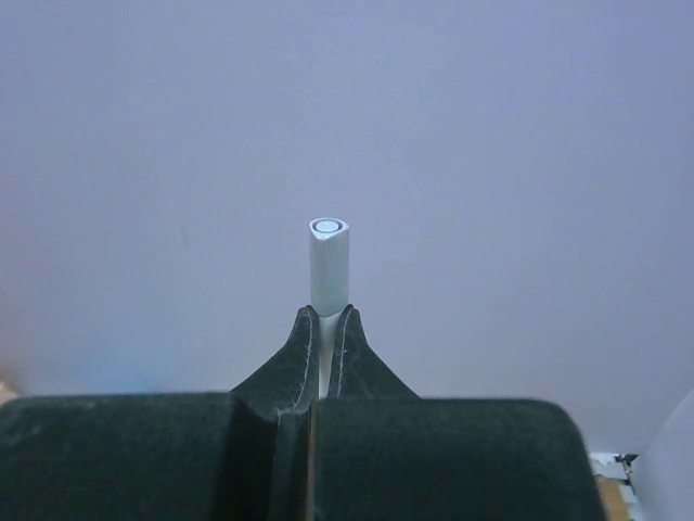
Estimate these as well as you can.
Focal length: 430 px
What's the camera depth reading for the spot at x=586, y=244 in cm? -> About 36.4 cm.
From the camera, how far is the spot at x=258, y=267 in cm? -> About 43.3 cm.
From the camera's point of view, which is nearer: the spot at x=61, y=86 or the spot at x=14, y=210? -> The spot at x=61, y=86.
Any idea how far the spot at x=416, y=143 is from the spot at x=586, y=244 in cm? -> About 17.3 cm.
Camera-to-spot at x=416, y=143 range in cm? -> About 33.0 cm.
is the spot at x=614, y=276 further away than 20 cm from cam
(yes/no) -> Yes.
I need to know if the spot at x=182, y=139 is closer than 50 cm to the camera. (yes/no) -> Yes.
